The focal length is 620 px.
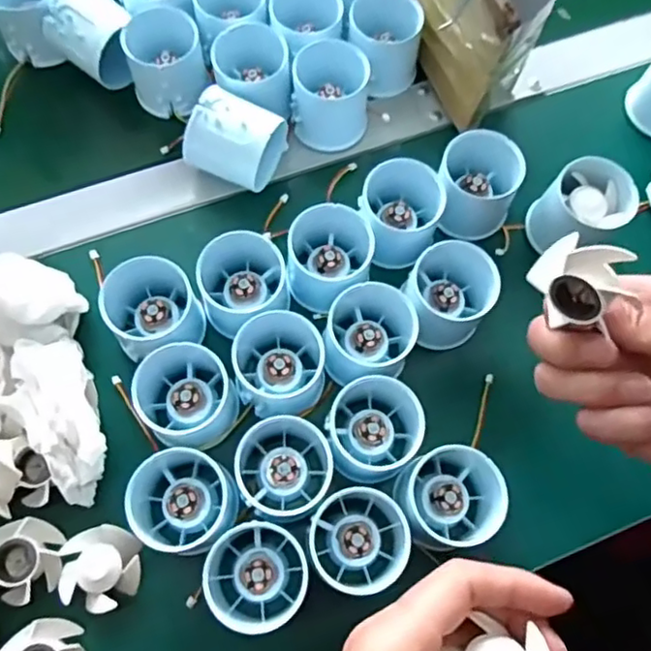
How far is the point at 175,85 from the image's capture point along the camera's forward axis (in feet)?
1.43

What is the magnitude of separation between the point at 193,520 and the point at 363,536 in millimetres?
94

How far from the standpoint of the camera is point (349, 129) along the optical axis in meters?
0.44

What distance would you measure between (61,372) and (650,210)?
40.8 centimetres

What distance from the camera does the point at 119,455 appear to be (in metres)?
0.36

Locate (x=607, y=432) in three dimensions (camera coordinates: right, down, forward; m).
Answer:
(0.128, 0.049, 0.283)

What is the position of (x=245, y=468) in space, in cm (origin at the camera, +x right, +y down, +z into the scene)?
(-4.7, 8.5, 37.0)

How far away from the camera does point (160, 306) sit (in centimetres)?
37.3

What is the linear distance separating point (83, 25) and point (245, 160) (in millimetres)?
154

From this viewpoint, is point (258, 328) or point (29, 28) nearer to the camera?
point (258, 328)

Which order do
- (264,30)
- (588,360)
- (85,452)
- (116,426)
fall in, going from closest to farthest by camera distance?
(588,360)
(85,452)
(116,426)
(264,30)

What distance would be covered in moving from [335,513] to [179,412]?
4.24 inches

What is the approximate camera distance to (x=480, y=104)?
0.43 meters

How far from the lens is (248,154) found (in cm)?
39.9

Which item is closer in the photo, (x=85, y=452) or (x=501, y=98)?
(x=85, y=452)

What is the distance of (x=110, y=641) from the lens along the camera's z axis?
1.120 feet

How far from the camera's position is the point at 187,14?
0.43 meters

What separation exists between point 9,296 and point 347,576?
250 mm

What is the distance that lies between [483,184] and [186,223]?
20.6cm

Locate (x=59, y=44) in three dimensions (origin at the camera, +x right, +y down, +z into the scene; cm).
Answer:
(-19.0, -20.1, 44.5)

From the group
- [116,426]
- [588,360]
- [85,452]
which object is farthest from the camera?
[116,426]

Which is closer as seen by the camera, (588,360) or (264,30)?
(588,360)

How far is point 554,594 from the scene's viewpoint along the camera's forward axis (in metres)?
0.26
